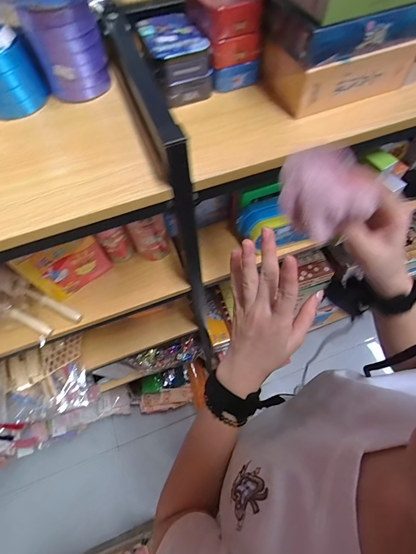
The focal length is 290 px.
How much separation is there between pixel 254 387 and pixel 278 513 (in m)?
0.12

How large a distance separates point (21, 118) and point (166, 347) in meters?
0.67

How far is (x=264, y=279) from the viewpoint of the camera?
0.28 metres

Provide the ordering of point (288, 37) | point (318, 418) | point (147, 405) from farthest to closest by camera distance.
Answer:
point (147, 405)
point (288, 37)
point (318, 418)

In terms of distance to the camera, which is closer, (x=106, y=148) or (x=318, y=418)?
(x=318, y=418)

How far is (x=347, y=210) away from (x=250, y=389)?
19.9 centimetres

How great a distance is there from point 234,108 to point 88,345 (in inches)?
24.70

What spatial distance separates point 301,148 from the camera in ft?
1.16

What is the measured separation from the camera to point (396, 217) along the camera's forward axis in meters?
0.27

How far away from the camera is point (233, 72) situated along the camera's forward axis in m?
0.39

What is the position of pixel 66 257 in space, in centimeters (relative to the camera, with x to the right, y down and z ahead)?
(-23.0, -3.1, 48.1)

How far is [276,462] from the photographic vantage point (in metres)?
0.25

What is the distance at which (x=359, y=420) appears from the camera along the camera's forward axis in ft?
0.82

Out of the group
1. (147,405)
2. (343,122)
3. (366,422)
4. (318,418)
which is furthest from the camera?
(147,405)

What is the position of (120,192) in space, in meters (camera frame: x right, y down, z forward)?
(-0.098, -0.095, 0.332)

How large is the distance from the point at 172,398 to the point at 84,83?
1186 mm

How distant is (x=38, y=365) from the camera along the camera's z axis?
0.70m

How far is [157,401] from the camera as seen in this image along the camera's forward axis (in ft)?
4.22

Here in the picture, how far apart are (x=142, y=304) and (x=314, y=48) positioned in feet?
1.47

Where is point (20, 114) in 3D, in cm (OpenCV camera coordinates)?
(-26.4, -22.9, 41.5)

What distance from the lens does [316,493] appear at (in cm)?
19.7

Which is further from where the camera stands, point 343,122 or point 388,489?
point 343,122

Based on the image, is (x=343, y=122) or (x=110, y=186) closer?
(x=110, y=186)
